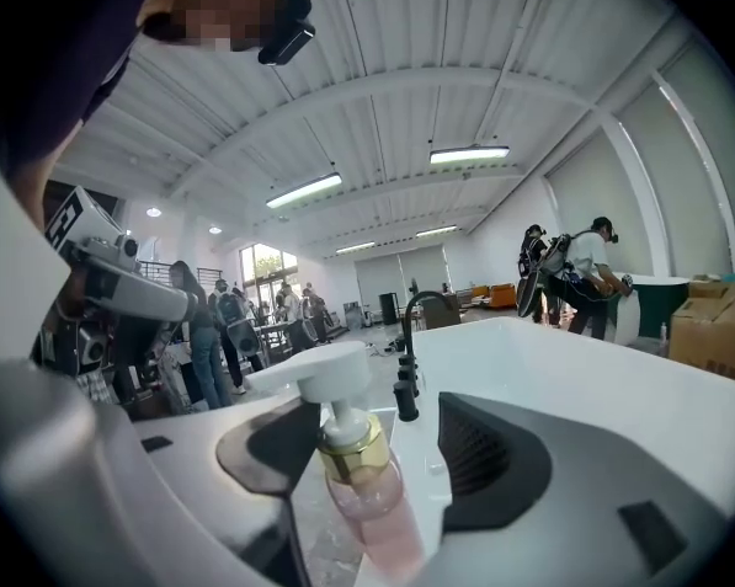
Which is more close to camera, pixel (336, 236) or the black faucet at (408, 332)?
The black faucet at (408, 332)

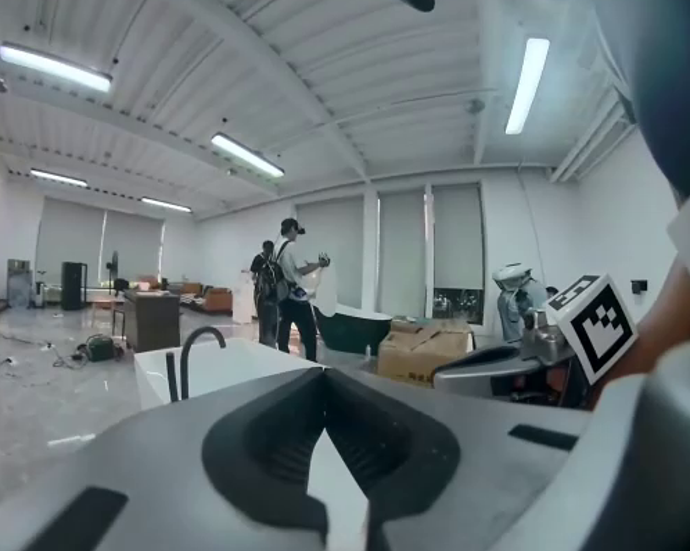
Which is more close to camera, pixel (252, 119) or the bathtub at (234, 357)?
The bathtub at (234, 357)

